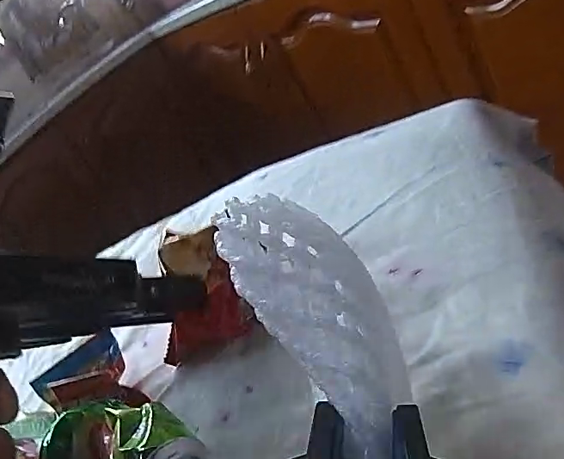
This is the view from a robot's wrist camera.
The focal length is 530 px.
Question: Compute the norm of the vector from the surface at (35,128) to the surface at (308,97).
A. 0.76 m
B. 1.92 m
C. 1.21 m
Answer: A

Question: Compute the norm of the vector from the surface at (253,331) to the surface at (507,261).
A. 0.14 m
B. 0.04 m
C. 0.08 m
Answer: A

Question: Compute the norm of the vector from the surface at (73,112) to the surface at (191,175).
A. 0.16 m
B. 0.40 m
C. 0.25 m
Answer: B

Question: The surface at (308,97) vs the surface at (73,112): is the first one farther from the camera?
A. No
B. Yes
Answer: A

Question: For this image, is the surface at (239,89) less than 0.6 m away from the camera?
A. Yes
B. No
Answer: B

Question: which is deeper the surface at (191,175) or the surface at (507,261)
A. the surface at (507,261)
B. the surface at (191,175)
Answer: B

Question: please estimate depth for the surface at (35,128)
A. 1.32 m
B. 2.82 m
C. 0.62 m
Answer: A

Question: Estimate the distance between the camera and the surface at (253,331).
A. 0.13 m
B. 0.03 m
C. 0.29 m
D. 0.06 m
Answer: C

